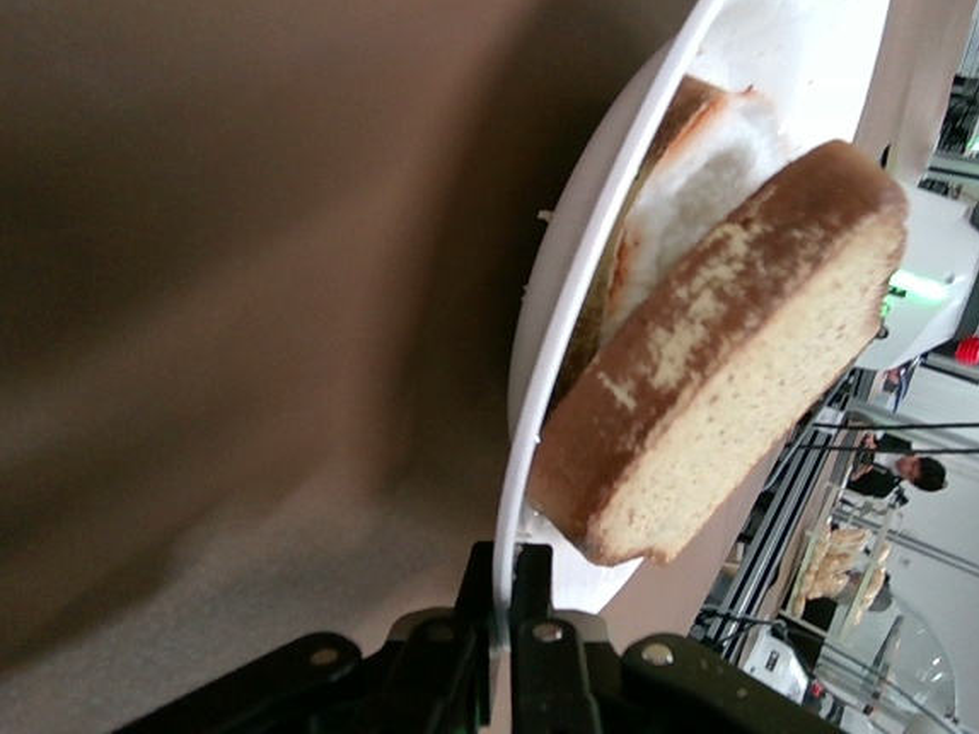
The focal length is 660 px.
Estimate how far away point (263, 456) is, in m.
0.12
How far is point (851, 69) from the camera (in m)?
0.23
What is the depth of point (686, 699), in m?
0.10
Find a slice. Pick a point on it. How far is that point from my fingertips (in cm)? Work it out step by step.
Where the fingertips would meet: pixel (509, 582), depth ≈ 16.4 cm
Slice: pixel (759, 316), depth ≈ 13.1 cm
Ahead = object depth − fingertip depth = 13.1 − 16.4 = -3.3 cm
Right of the fingertips ≈ 5.2 cm
Down from the fingertips ≈ -6.5 cm
Distance = √(ahead² + right² + down²) = √((-3.3)² + 5.2² + (-6.5)²) = 9.0 cm
